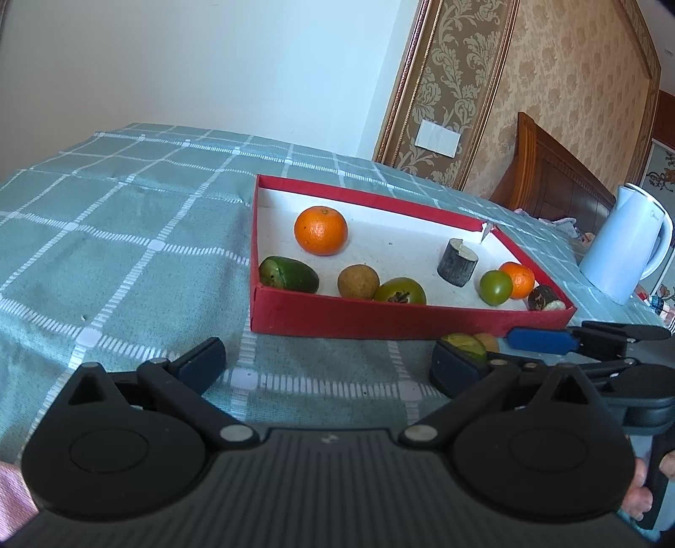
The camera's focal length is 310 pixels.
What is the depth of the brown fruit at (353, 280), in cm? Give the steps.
Actual span ≈ 2.8 cm
Edge pixels: (337, 279), (379, 283)
Span in the image = √((379 − 337)² + (283 − 279)²) = 42 px
Distance from the camera = focal length × actual span ÷ span in the image = 310 × 2.8 ÷ 42 = 20.7 cm
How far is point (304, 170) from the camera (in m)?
0.479
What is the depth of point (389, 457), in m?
0.053
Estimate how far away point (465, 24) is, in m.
0.700
